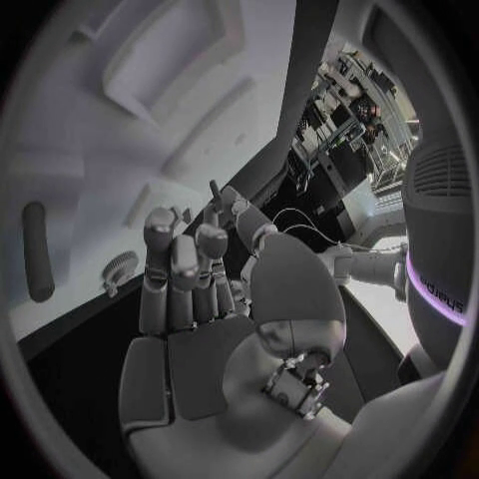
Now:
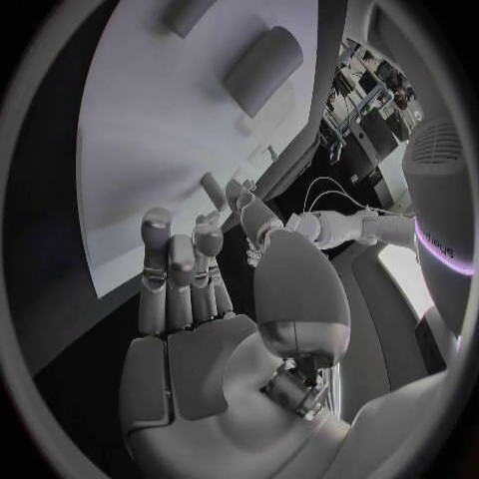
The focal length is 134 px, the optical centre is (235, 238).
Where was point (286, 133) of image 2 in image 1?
[242, 139]
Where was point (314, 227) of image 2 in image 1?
hidden
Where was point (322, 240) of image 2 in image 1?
hidden
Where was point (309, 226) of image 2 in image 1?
hidden
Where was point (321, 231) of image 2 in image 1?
hidden
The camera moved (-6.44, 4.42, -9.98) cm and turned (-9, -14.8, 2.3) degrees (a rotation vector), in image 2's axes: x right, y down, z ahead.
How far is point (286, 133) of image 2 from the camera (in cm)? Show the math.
In image 1: (242, 139)
Lens distortion: too large to triangulate
Depth: about 23.9 cm
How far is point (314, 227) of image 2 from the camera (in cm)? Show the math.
In image 1: hidden, so can't triangulate
Depth: about 39.2 cm
